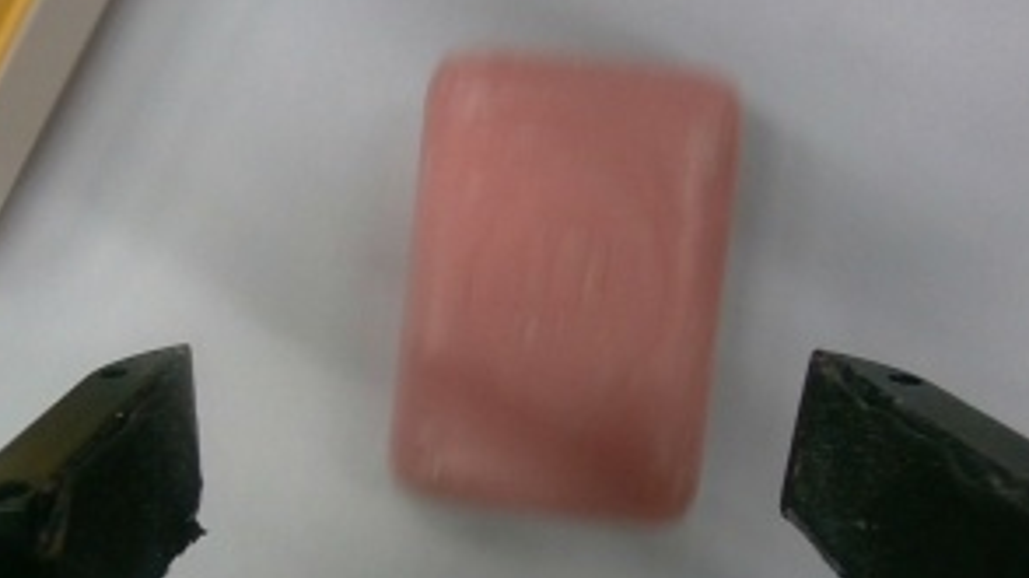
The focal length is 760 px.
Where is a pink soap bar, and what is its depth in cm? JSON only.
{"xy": [579, 152], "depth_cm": 12.1}
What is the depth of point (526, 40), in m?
0.152
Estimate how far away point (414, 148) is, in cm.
15.4
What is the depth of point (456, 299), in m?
0.125
